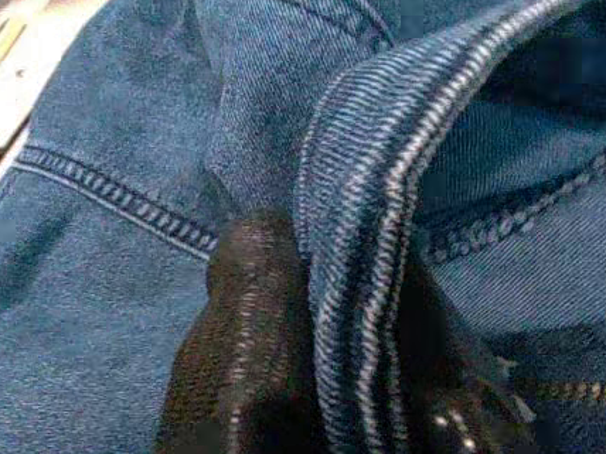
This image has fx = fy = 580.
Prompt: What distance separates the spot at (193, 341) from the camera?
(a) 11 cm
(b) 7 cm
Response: b

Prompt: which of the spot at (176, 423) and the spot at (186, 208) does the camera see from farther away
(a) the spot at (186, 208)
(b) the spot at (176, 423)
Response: a

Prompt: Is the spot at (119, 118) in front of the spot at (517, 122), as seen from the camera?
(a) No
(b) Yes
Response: a

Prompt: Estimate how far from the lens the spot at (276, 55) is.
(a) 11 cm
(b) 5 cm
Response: a

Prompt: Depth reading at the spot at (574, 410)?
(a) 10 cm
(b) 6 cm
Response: a

